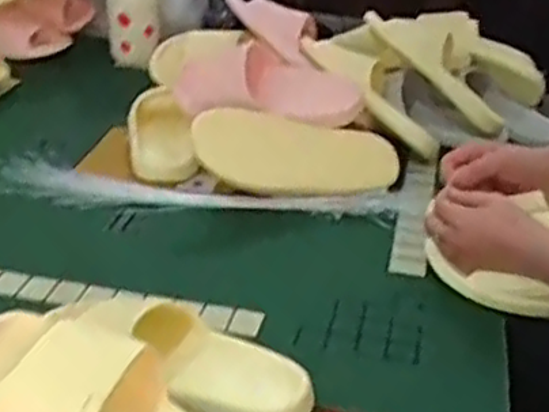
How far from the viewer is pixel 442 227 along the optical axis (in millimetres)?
930

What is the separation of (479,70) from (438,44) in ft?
0.328

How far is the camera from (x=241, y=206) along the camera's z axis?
1073 millimetres

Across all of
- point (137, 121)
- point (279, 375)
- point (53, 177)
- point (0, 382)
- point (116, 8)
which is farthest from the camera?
point (116, 8)

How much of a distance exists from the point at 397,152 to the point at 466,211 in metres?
0.258

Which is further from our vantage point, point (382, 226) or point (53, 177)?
point (53, 177)

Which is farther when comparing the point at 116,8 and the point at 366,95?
the point at 116,8

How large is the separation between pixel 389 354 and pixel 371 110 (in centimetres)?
46.1

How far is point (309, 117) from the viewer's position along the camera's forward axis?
1195mm

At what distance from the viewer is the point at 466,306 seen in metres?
0.901

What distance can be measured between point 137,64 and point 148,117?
27.6 cm

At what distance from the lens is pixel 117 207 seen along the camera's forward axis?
106.5cm

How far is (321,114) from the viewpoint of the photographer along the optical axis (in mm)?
1193

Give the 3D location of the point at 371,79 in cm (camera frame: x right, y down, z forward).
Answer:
(14.3, -18.6, 126.4)

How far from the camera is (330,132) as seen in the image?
114.0 cm

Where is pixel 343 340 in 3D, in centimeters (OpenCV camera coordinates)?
(6.7, 13.1, 84.0)

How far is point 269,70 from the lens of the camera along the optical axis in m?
1.181

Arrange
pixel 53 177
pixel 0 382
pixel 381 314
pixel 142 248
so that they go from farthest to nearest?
pixel 53 177 > pixel 142 248 > pixel 381 314 > pixel 0 382

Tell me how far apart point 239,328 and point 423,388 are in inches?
7.39

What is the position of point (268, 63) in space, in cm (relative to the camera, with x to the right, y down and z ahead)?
(-0.8, -19.6, 118.2)

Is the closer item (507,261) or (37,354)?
(37,354)

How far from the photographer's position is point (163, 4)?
167.6 cm

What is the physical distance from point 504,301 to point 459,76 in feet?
1.565
